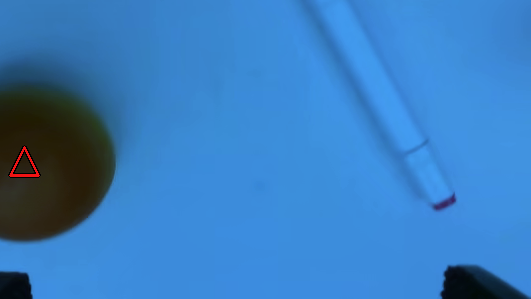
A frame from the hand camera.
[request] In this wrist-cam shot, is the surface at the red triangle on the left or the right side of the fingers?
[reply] Left
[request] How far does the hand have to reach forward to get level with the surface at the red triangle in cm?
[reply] Roughly 8.7 cm
